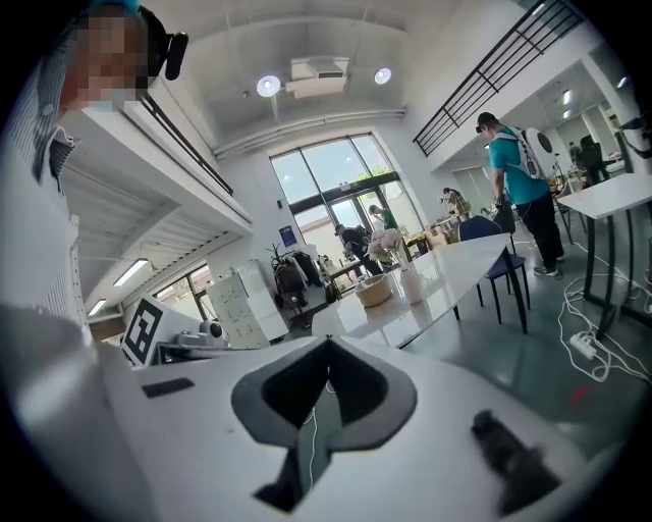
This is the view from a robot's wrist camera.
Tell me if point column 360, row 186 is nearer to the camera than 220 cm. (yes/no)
no
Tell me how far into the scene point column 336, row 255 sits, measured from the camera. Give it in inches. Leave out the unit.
167.1
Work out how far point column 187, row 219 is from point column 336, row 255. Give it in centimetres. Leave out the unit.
351.4
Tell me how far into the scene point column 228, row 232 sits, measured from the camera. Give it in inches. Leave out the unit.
136.6
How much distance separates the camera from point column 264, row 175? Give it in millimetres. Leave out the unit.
3766
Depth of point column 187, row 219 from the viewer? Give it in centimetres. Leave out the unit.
215.9
